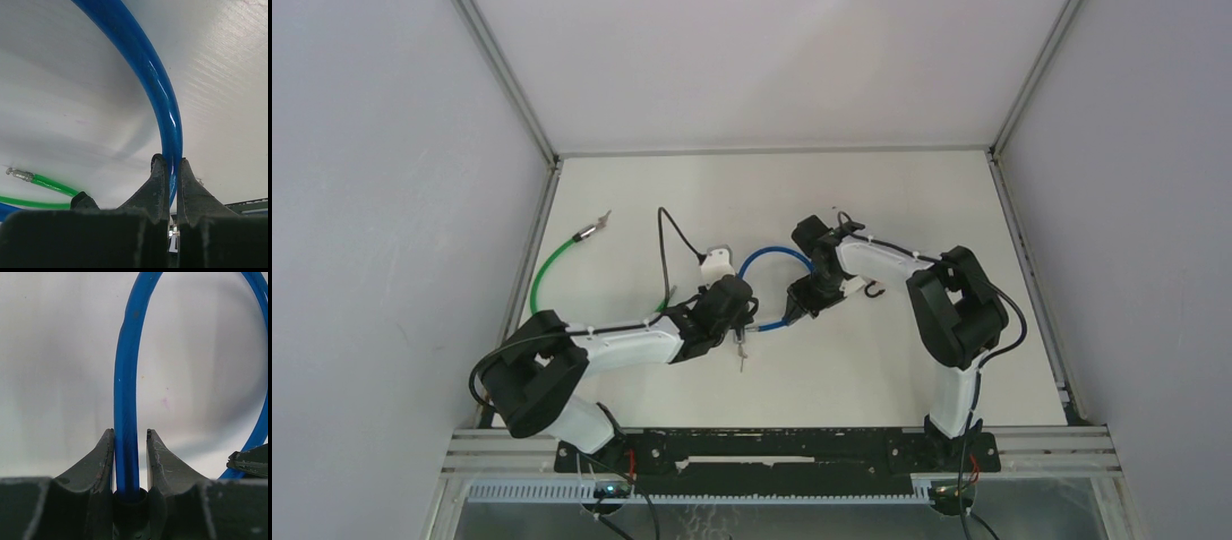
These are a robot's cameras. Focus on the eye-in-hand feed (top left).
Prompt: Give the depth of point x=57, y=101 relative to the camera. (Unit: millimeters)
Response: 164 millimeters.

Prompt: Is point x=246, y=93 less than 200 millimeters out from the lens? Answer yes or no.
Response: Yes.

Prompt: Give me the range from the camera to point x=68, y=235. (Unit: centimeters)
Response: 3.4 centimeters.

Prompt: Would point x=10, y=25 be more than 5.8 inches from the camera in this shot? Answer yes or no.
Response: No.

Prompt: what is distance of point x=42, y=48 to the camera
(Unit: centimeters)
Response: 12.1 centimeters.

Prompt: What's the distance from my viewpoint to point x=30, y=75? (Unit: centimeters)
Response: 14.2 centimeters.

